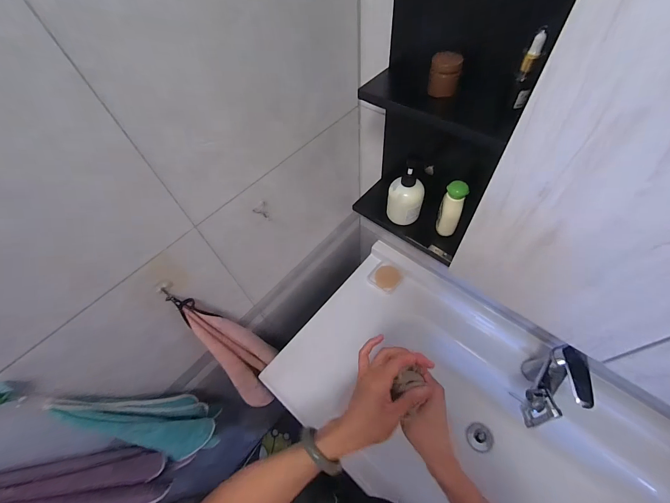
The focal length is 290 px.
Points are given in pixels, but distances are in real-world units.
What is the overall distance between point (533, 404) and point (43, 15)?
2.821ft

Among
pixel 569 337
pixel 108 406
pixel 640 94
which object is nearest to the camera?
pixel 640 94

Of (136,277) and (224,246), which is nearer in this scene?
(136,277)

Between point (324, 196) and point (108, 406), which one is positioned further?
point (324, 196)

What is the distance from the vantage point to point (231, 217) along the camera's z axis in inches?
20.06

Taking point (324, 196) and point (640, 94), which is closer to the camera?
point (640, 94)

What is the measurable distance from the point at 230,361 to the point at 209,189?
40.7cm

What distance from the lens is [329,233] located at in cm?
78.9

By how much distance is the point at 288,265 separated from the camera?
2.384 feet

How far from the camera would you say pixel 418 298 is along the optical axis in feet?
2.644

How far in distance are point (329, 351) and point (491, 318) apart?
430 mm

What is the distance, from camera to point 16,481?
1.453 ft

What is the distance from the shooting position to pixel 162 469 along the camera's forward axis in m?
0.650

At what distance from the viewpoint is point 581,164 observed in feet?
0.906

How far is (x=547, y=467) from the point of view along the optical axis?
707 mm

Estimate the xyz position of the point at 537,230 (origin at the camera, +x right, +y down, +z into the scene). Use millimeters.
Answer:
(243, -26, 354)

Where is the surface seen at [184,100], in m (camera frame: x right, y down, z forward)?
(-0.175, -0.176, 0.342)

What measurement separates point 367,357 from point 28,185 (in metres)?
0.426

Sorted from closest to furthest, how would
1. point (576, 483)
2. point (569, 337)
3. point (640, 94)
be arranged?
1. point (640, 94)
2. point (569, 337)
3. point (576, 483)

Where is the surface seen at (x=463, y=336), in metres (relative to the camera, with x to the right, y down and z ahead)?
(0.337, 0.223, 0.770)

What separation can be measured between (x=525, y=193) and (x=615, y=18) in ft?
0.531

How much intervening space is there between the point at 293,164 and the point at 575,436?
882 mm

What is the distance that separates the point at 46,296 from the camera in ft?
1.093
